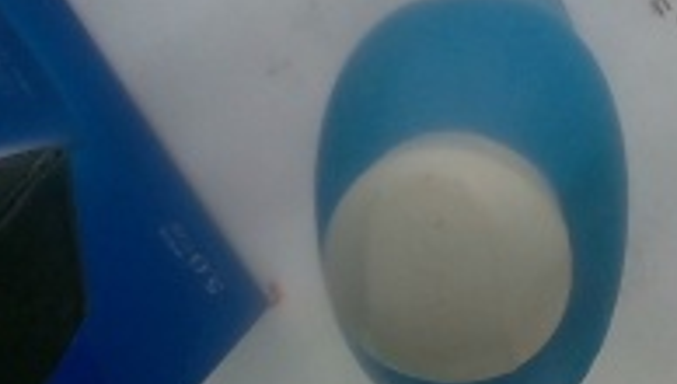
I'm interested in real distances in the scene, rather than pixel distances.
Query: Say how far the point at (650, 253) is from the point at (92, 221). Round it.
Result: about 20 centimeters
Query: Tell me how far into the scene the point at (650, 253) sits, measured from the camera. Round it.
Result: about 28 centimeters
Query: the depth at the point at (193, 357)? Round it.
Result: about 26 centimeters
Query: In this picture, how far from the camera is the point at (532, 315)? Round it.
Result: about 10 centimeters
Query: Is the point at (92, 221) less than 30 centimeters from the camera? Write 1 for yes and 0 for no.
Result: 1
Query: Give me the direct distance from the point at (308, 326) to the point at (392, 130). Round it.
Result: about 22 centimeters
